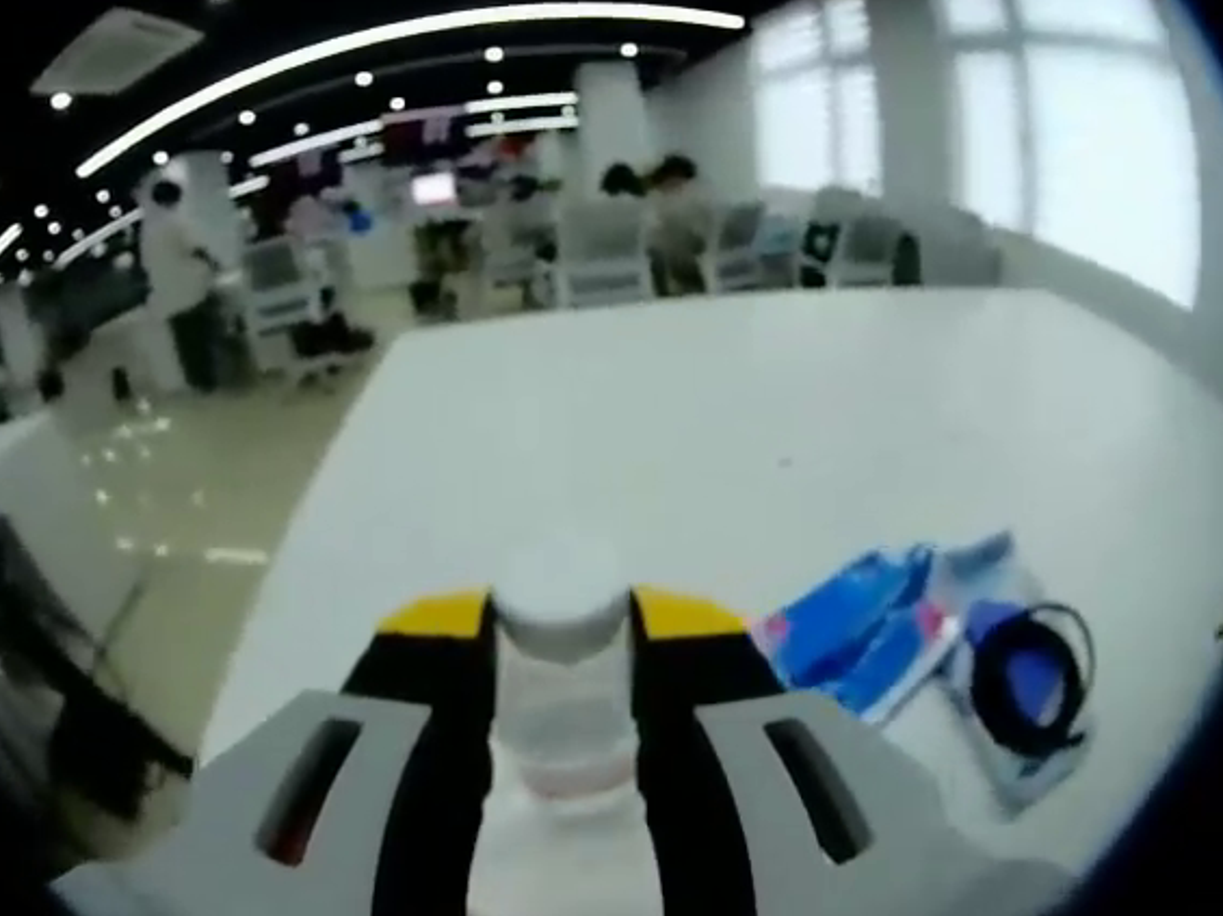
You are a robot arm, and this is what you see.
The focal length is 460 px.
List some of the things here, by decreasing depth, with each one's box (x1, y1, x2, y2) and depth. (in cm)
1. office chair: [478, 204, 539, 288]; 273.6 cm
2. computer monitor: [411, 171, 457, 206]; 271.5 cm
3. office chair: [701, 201, 764, 295]; 239.4 cm
4. office chair: [552, 197, 656, 307]; 222.6 cm
5. office chair: [242, 236, 340, 383]; 219.9 cm
6. blue plastic packet: [751, 546, 959, 723]; 19.8 cm

